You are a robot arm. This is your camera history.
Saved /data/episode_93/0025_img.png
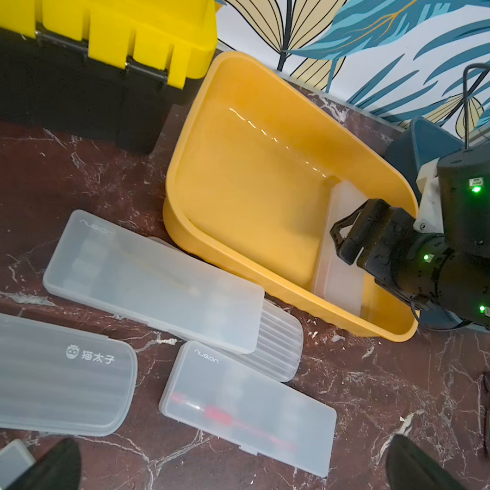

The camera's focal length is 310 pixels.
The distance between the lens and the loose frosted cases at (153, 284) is 0.281 m.
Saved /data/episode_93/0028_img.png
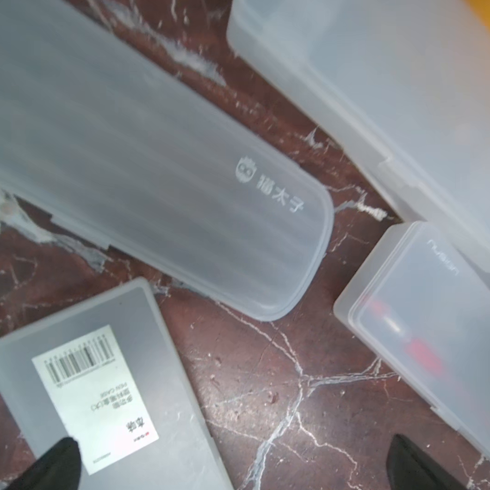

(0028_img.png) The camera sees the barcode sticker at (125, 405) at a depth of 0.144 m.
